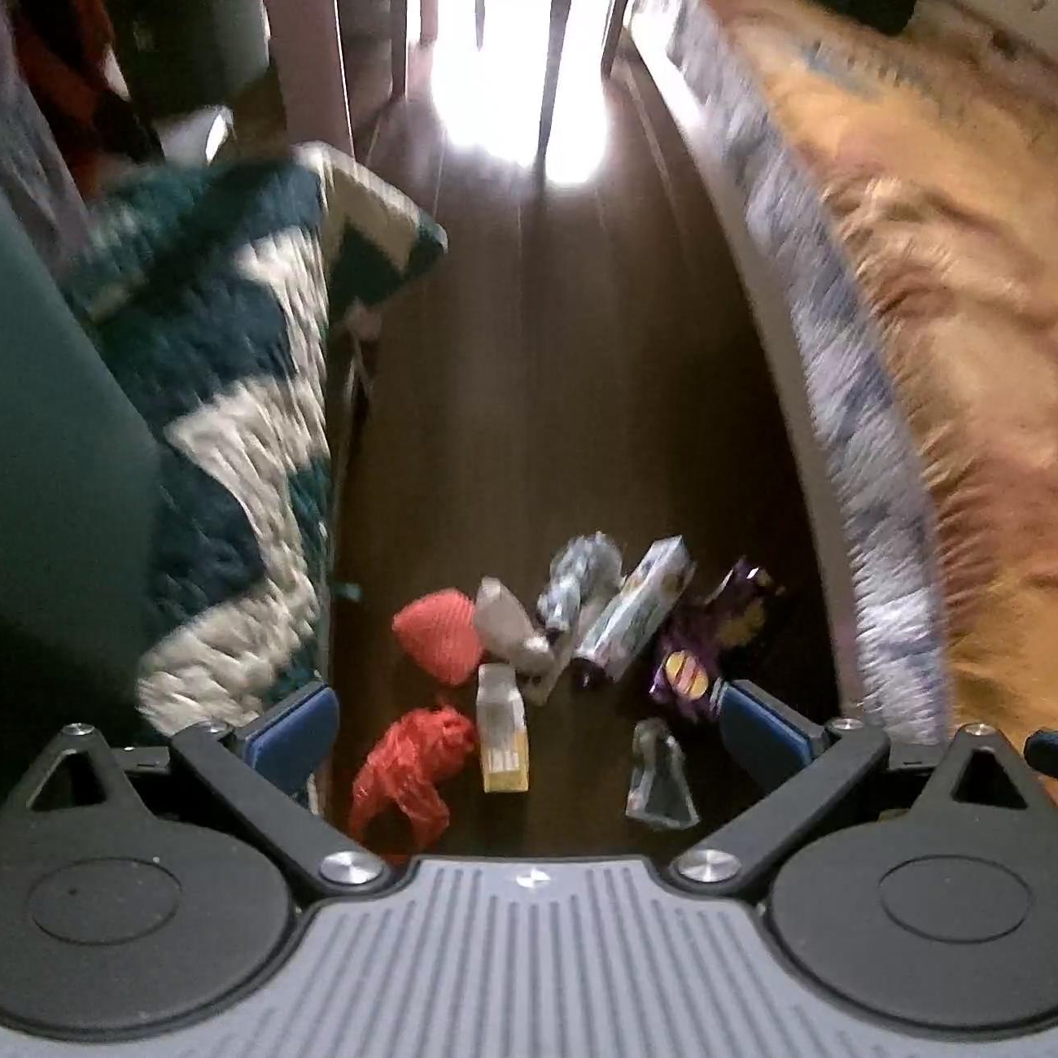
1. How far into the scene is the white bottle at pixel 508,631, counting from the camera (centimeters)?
61.1 centimeters
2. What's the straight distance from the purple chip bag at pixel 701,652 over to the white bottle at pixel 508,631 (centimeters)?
22.3 centimeters
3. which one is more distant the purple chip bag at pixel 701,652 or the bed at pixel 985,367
The purple chip bag
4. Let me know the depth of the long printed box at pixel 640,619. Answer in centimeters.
65.2 centimeters
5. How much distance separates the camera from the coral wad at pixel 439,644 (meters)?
0.635 meters
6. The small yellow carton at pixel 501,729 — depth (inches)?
23.9 inches
